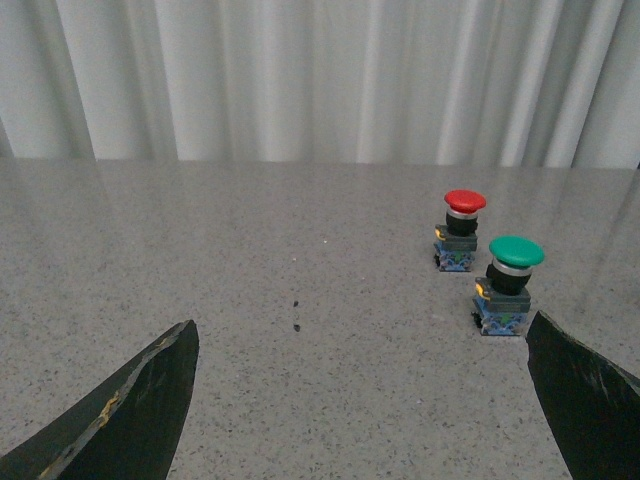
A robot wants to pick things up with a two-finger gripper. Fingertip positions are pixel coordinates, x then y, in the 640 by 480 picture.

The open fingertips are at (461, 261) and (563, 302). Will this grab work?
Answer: Yes

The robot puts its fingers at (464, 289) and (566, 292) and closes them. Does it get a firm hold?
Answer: Yes

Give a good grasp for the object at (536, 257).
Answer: [[468, 269], [549, 291]]

